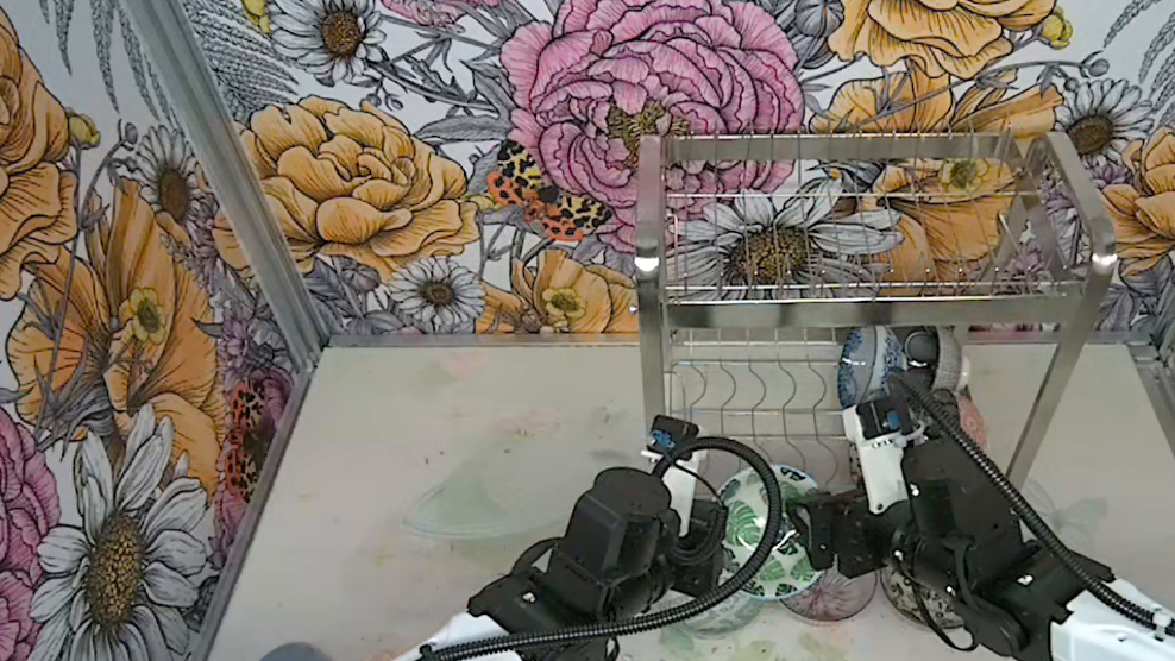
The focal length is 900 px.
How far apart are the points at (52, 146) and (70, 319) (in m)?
0.146
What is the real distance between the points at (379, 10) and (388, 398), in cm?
46.5
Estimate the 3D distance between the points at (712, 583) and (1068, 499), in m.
0.544
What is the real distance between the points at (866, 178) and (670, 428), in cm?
52.2
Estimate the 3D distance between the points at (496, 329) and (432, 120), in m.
0.320
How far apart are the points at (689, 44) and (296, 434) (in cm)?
66.0
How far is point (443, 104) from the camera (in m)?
1.000
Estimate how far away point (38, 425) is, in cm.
75.8
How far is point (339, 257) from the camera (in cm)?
116.0
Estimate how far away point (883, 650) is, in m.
0.955
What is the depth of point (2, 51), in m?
0.718
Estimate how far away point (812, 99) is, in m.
1.008
